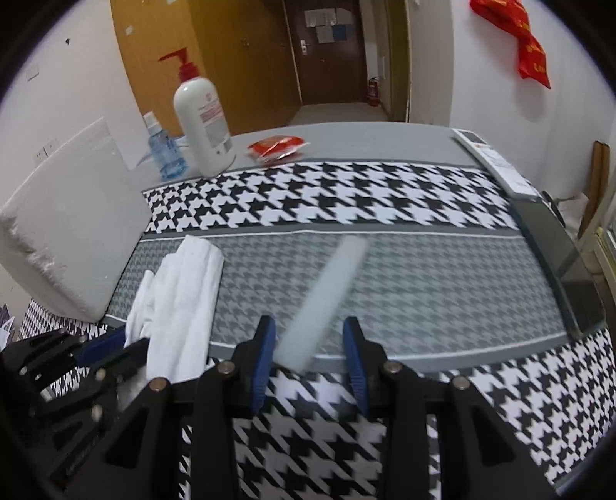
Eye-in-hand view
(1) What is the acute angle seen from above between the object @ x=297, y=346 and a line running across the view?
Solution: around 61 degrees
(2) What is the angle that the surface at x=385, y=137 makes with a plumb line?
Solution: around 90 degrees
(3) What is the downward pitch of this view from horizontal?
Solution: around 48 degrees
